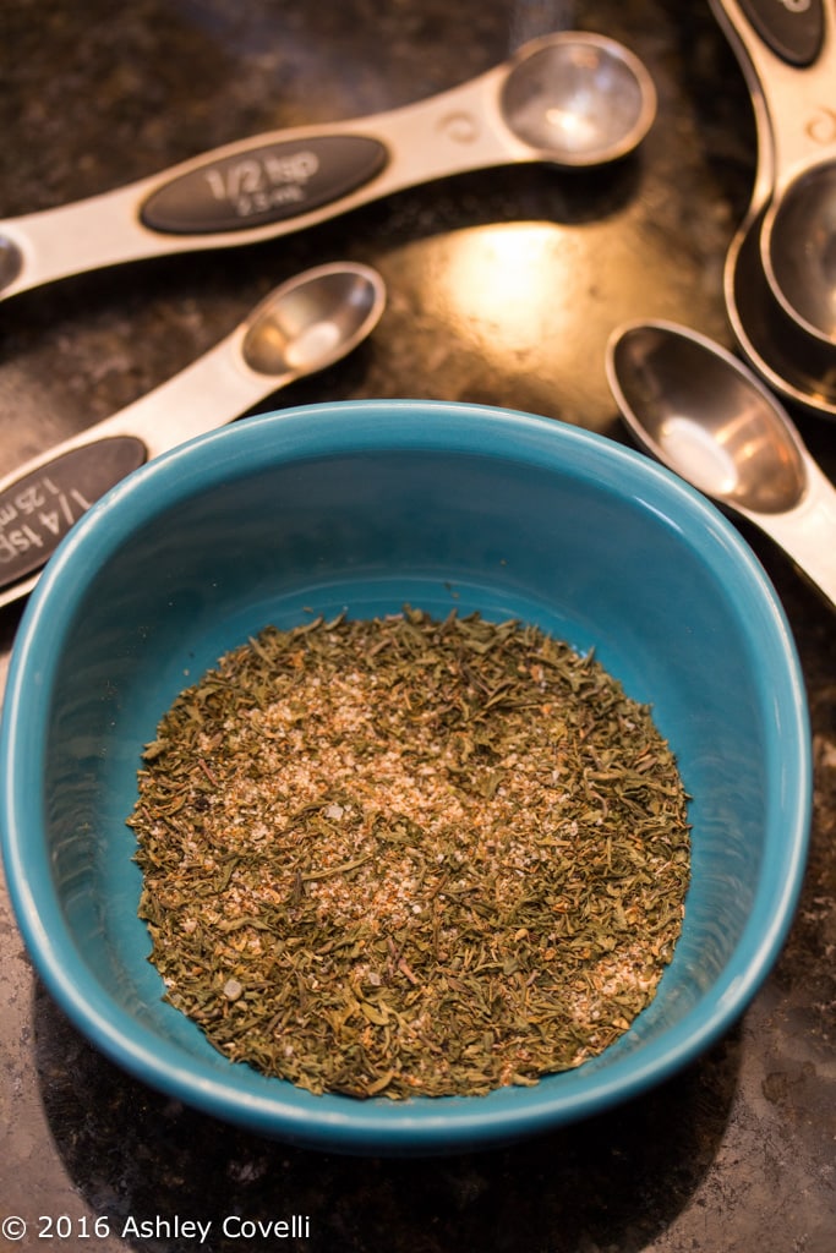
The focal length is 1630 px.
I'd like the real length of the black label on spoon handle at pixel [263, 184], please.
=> Approx. 1.4 inches.
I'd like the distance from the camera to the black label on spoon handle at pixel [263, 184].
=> Approx. 9.1 inches.
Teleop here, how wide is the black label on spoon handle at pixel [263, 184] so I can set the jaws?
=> Approx. 0.4 inches.
